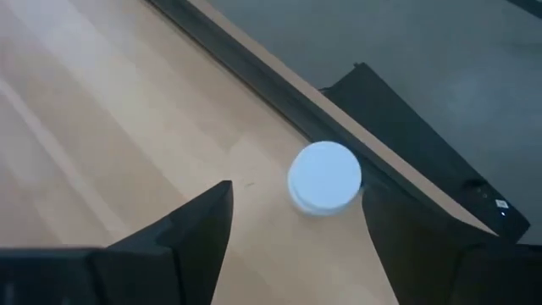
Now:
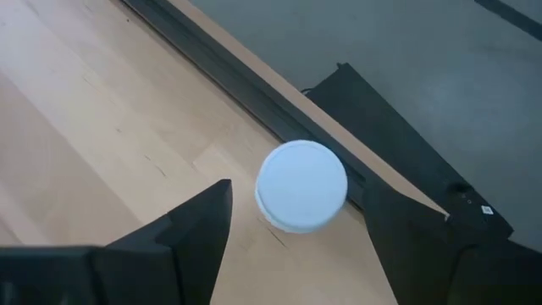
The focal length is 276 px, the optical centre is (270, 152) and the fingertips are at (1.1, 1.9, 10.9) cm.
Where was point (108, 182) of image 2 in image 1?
[159, 165]
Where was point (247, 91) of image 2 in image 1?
[274, 91]
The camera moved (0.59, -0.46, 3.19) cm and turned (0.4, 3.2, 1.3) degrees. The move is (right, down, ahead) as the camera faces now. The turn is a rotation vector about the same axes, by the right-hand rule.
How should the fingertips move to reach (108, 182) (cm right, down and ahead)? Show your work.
In image 1: (159, 165)
Lens distortion: small
With the camera's turn undone = (159, 165) rotated by (-0.4, -3.2, -1.3) degrees = (141, 170)
Disparity in x = 141 - 108 = 33 px
Pixels from centre = 141 - 270 = -129 px
Depth = (focal length * move right - pixels from centre * move ahead) / disparity = (276 * 0.59 - (-129) * 3.19) / 33 = (162.84 - (-411.51)) / 33 = 574.35 / 33 = 17.4 cm
Right of the camera = (x - centre x) * depth / focal length = (108 - 270) * 17.4 / 276 = -10.2 cm
Down from the camera = (y - centre y) * depth / focal length = (182 - 152) * 17.4 / 276 = 1.9 cm
From the fingertips = (right, down, depth) - fingertips = (-10.2, 1.9, 17.4) - (1.1, 1.9, 10.9) = (-11.3, 0.0, 6.5) cm
Between the fingers? no
